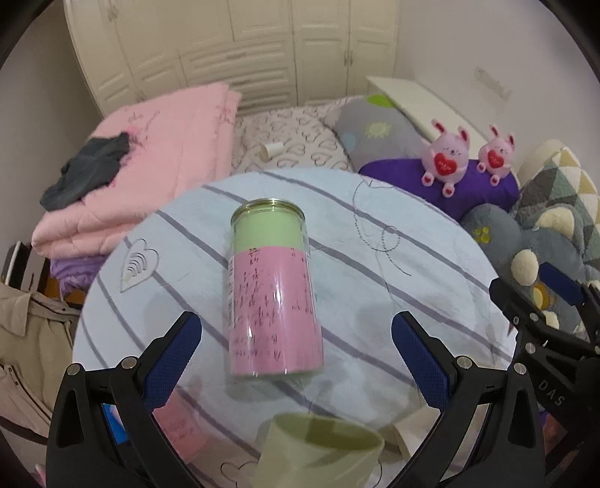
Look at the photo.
need distance the pink quilt at pixel [150, 161] to the spot at pixel [430, 94]
Estimated: 1.516 m.

dist the striped pale-blue cloth at pixel [375, 263] to the spot at pixel [464, 211]?
Around 0.506 m.

please estimate depth for the spot at pixel [464, 211]
I'd say 0.512 m.

What distance separates the striped pale-blue cloth at pixel [375, 263] from the camera?
0.216 m.

